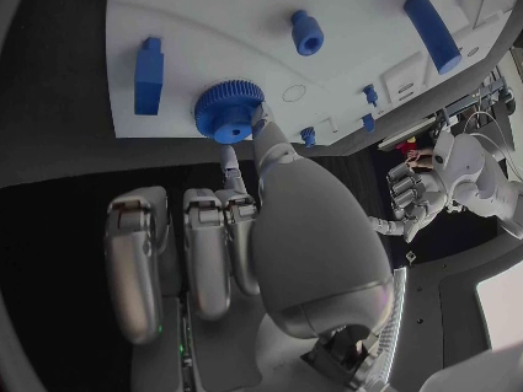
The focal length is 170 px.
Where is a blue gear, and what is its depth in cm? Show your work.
Location: (231, 111)
Opposite edges: (214, 139), (238, 80)
Size in pixels = √((238 − 214)² + (139 − 80)²) = 64 px
True size ≈ 4.3 cm
Depth = focal length × true size ÷ size in pixels = 170 × 4.3 ÷ 64 = 11.4 cm
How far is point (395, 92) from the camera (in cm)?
17.9
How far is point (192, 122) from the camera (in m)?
0.14
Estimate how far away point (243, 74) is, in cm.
10.4
